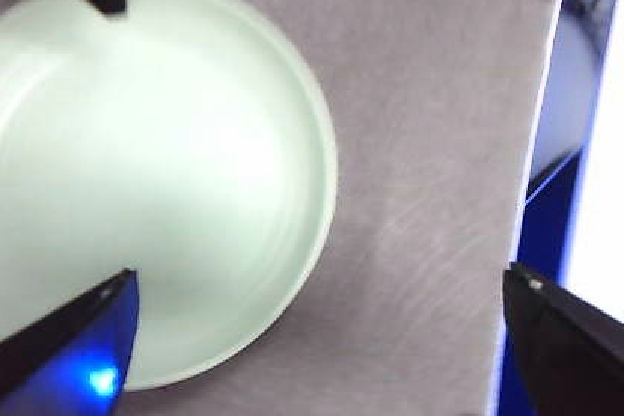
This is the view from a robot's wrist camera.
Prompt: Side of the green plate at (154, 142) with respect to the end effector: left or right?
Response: Left, no doubt.

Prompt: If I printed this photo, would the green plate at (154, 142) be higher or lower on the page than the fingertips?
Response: The green plate at (154, 142) is higher in the photo.

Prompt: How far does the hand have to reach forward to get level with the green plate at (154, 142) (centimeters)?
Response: Close to 23 cm.

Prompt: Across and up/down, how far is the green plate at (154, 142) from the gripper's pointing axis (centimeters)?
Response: It's 9 cm to the left and 5 cm down.

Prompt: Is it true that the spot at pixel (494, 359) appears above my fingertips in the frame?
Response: No.

